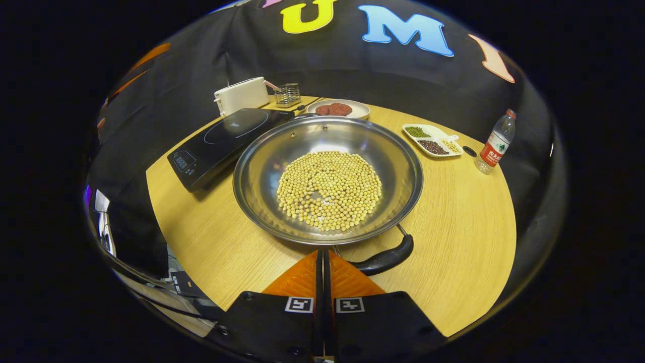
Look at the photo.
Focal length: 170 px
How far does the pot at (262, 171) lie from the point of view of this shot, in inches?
About 9.8 inches
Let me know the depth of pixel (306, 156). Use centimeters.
About 30.0 centimeters
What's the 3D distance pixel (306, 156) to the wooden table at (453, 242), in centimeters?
About 31.2 centimeters
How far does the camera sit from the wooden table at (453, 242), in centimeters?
About 17.9 centimeters
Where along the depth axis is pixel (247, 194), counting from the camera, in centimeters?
About 19.6 centimeters
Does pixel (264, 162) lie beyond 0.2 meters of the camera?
Yes
